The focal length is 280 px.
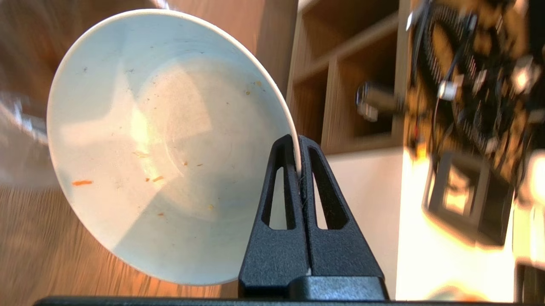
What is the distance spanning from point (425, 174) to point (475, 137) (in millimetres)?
147

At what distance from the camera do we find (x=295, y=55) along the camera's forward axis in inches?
26.23

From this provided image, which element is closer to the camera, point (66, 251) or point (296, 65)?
point (66, 251)

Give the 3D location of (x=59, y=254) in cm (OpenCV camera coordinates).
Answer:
(-37.8, 17.7, 48.3)

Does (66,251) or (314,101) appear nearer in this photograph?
(66,251)

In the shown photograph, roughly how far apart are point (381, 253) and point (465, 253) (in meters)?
0.158

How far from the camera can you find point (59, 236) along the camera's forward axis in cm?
48.7

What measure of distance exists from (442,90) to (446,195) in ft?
0.502

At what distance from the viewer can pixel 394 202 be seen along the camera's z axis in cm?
34.2

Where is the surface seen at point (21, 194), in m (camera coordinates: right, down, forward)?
(-0.431, 0.067, 0.468)

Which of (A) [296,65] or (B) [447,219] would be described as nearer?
(B) [447,219]

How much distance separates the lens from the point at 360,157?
0.399 m

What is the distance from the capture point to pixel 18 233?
459mm

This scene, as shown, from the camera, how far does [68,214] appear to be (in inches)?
19.56

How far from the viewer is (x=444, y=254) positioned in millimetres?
371

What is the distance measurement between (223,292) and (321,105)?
49.6 centimetres

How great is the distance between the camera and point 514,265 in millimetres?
467
